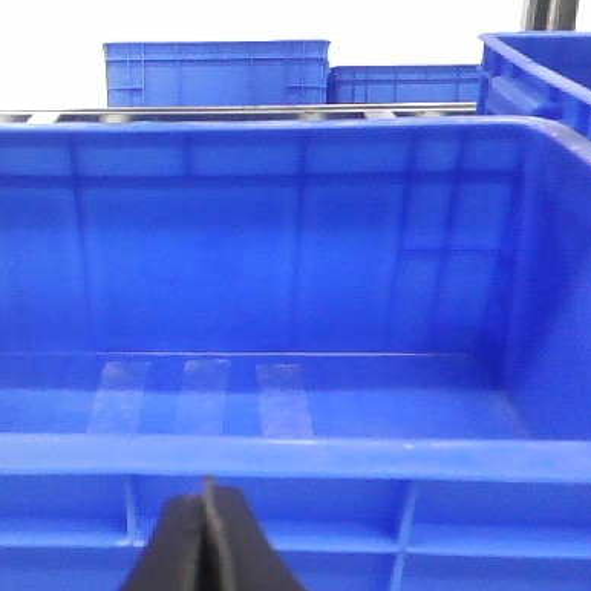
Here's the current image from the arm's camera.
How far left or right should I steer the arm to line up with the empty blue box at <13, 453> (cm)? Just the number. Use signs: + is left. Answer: 4.7
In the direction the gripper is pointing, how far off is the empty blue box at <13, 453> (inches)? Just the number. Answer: 2.6
